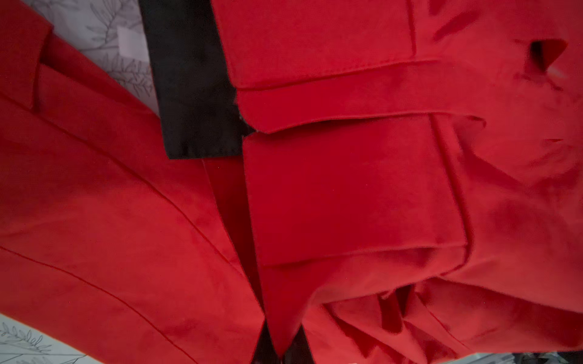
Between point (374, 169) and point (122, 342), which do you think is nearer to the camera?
point (374, 169)

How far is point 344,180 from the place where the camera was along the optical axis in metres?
0.077

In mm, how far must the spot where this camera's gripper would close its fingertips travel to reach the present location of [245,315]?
93

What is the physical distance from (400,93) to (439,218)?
46 millimetres

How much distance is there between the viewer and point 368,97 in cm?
7.4

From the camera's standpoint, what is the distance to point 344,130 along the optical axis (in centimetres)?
8.0

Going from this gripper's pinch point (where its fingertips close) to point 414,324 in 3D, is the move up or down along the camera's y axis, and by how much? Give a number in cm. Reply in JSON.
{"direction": "down", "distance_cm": 4.6}

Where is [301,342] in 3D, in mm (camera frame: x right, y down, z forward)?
(5, 48, 66)

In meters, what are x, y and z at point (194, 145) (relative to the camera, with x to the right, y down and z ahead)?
(-0.047, -0.019, 0.104)

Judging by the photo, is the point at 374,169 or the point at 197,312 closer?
the point at 374,169

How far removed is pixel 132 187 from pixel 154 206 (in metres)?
0.016

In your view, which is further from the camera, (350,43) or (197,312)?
(197,312)

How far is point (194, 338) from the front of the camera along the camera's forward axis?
0.169m

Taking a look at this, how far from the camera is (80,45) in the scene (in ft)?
0.362

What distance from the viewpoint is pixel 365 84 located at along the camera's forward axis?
0.243 ft

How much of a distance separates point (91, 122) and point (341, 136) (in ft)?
0.432

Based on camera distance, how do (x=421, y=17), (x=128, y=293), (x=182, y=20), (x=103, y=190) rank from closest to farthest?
1. (x=421, y=17)
2. (x=182, y=20)
3. (x=103, y=190)
4. (x=128, y=293)

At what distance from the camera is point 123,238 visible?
131 mm

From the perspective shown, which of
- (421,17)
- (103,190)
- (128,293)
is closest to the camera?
(421,17)

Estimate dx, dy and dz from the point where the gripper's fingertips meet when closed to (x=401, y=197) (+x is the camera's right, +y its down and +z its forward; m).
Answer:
(0.043, -0.046, -0.019)

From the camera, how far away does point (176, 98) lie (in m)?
0.098

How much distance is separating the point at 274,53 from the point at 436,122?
0.067m

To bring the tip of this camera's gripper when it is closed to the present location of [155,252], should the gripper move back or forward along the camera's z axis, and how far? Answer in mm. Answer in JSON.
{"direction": "forward", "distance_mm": 42}

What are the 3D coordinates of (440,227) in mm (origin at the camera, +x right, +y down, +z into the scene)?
(57, 14, 75)

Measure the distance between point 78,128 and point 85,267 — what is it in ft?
0.278

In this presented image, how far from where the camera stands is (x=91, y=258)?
132mm

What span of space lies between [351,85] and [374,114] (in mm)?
13
